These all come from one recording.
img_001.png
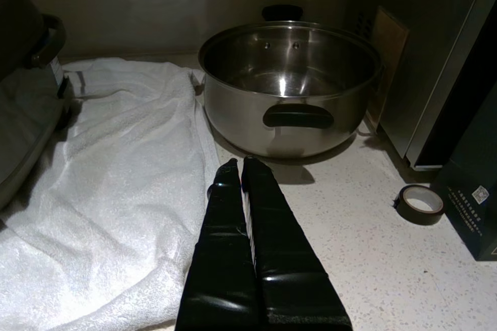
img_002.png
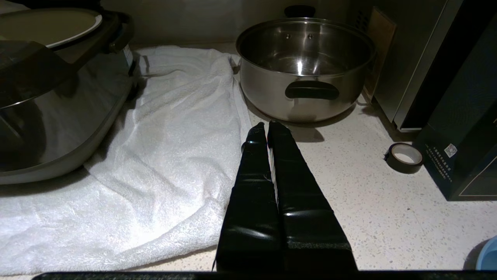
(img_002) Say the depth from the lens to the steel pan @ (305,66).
approx. 561 millimeters

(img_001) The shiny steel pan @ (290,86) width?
approx. 213 millimeters

